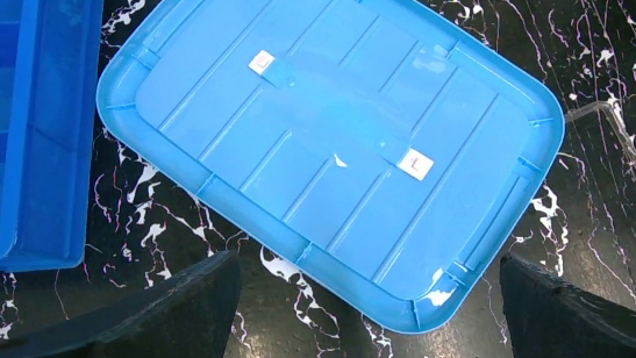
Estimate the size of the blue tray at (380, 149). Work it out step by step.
Physical size ≈ 34.1 cm
Opposite edges: (164, 0), (507, 236)
Size in pixels = √((507 - 164)² + (236 - 0)²) = 416 px
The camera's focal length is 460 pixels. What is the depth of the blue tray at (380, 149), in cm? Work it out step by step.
Depth = focal length · physical size / size in pixels = 460 · 34.1 / 416 = 37.7 cm
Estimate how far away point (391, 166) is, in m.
0.363
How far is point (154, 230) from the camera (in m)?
0.349
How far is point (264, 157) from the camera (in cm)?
35.9
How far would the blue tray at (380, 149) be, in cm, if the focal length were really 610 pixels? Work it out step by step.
Depth = focal length · physical size / size in pixels = 610 · 34.1 / 416 = 50.0 cm
